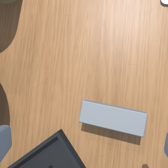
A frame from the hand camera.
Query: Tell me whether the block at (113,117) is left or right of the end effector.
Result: Right, I think.
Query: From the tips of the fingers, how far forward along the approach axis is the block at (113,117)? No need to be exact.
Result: Estimated 6 centimetres.
